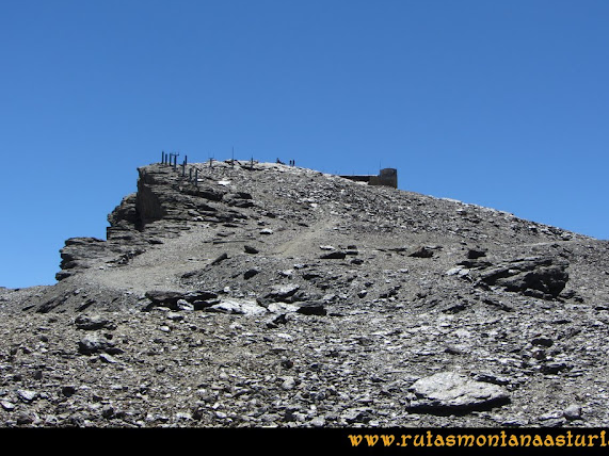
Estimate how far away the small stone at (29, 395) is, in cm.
1395.7
